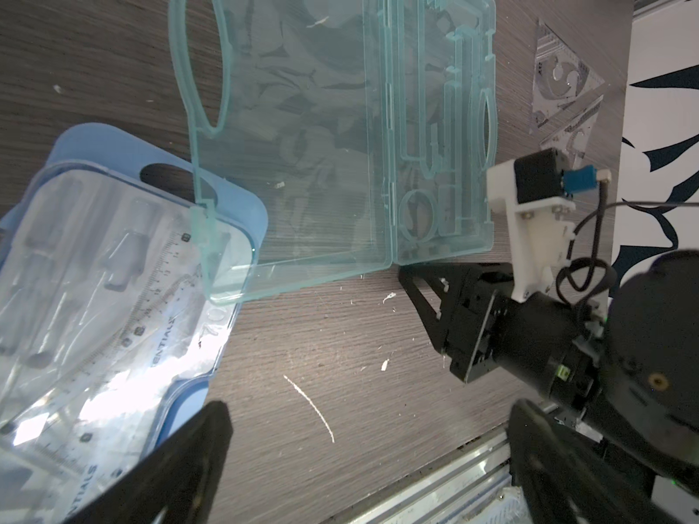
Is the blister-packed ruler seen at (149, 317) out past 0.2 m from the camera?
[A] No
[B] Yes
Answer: [A]
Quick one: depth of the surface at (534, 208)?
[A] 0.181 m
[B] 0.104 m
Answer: [A]
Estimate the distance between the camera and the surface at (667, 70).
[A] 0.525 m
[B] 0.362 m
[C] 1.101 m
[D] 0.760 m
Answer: [A]
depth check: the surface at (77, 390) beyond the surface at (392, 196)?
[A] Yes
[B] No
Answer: [B]
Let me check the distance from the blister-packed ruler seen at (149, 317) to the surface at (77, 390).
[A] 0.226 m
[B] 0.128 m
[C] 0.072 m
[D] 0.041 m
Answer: [D]
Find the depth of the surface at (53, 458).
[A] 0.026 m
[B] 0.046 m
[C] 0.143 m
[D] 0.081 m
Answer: [C]
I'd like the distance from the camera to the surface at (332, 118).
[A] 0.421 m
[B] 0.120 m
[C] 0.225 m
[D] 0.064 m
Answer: [C]
